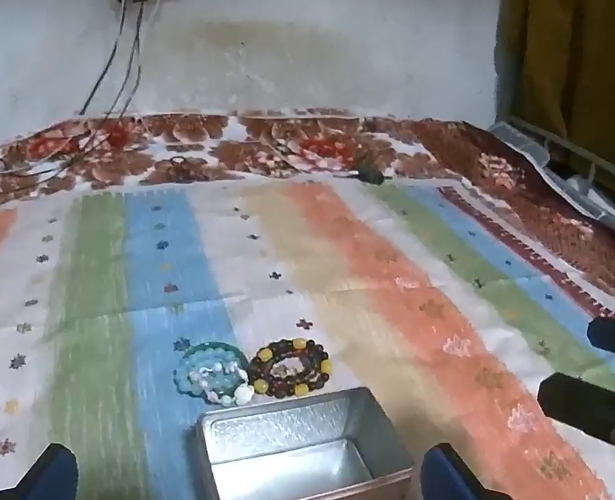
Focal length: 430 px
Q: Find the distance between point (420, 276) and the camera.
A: 64.3 centimeters
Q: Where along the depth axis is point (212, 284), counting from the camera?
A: 54.8 centimeters
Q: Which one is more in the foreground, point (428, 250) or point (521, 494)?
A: Point (521, 494)
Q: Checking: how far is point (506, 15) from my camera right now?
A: 117.3 centimeters
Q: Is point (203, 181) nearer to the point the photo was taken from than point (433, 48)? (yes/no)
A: Yes
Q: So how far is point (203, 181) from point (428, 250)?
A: 48.0 centimeters
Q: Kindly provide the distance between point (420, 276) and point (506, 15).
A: 113.0 centimeters
